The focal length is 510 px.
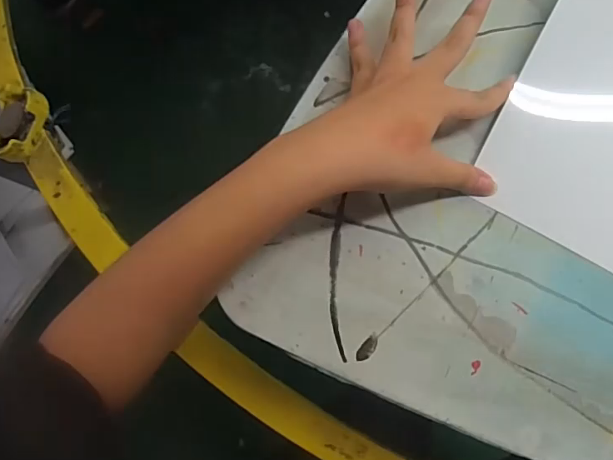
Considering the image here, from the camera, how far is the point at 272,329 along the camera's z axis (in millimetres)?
306

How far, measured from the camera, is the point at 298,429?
0.43 m

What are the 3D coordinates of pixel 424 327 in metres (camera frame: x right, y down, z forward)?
(0.071, 0.059, 0.298)

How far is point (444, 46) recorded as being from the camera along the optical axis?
11.39 inches

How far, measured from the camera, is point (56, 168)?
0.50 metres

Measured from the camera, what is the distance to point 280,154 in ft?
0.82

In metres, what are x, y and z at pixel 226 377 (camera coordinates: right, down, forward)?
(-0.078, 0.131, 0.455)

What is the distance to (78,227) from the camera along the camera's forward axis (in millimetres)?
492

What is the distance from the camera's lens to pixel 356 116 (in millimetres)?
259

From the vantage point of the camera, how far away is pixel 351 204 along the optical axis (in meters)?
0.32

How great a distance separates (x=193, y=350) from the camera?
464 mm
